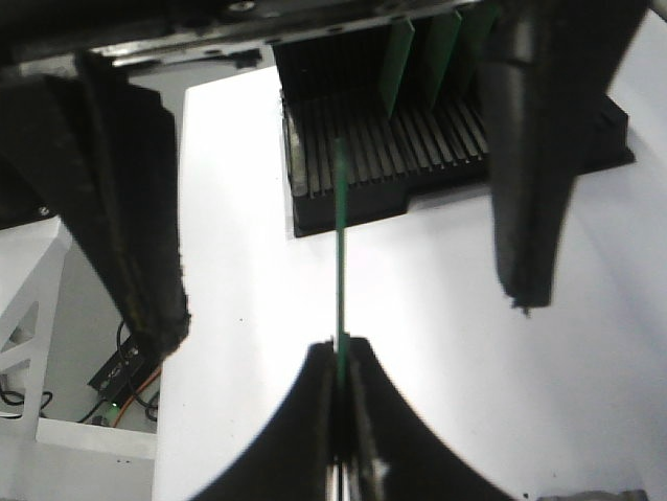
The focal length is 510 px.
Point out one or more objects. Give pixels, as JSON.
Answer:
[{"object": "board", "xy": [341, 241]}]

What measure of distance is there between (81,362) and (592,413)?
1455 mm

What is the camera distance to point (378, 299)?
1.181 ft

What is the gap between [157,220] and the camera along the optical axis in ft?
0.392

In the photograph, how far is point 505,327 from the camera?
0.327 meters

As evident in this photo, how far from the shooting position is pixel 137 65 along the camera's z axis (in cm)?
10.7

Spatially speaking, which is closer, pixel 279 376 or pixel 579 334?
pixel 579 334

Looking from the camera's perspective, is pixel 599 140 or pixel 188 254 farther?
pixel 188 254

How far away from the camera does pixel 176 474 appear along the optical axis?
0.322m

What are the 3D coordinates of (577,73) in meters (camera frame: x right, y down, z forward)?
(0.047, -0.034, 0.098)

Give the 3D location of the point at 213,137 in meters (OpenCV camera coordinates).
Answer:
(-0.120, -0.113, 0.513)

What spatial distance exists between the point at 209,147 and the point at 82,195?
418 mm

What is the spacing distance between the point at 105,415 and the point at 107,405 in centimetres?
2.8

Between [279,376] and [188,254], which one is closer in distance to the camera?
[279,376]

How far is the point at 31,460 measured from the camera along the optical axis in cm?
59.8

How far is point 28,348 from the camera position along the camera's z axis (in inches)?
20.56

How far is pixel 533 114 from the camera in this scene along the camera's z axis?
100mm
